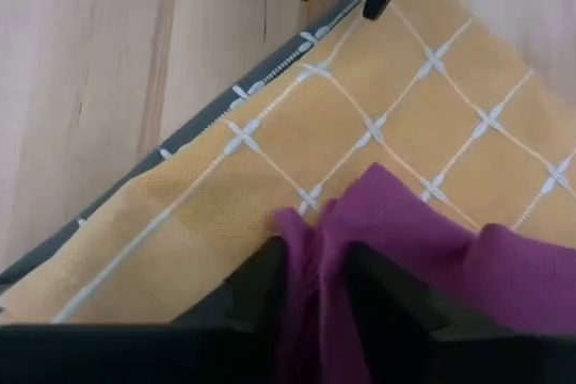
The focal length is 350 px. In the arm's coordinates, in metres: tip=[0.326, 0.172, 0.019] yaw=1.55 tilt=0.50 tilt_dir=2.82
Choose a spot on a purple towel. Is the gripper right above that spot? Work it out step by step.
Purple towel: at (545, 287)
Going straight down, the gripper lands at: (317, 252)
Gap right in the picture: about 0.056 m
Gap up in the picture: about -0.009 m
Picture right, in the arm's axes = (cos(yaw), sin(yaw)) = (cos(1.55), sin(1.55)) = (0.021, 1.000)
Picture up, in the arm's axes = (-sin(yaw), cos(yaw)) = (-1.000, 0.021)
Move = gap right * picture right + gap up * picture up = 0.056 * (0.021, 1.000) + (-0.009) * (-1.000, 0.021) = (0.010, 0.056) m
New position = tip + move = (0.326, 0.172) + (0.010, 0.056) = (0.336, 0.228) m
Length of the move = sqrt(0.010^2 + 0.056^2) = 0.057 m
Lined up (within 0.02 m)? 0.057 >= 0.02, so no
